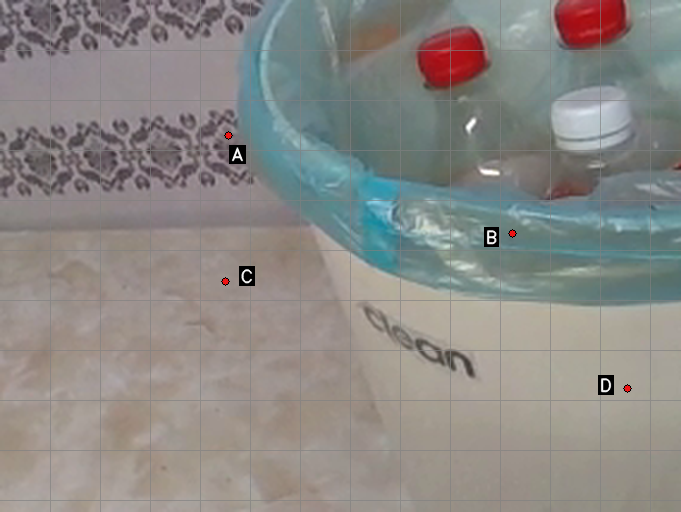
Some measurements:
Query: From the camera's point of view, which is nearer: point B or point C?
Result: Point B is in front.
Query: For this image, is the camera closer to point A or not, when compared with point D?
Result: No
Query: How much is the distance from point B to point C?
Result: Approximately 0.498 m.
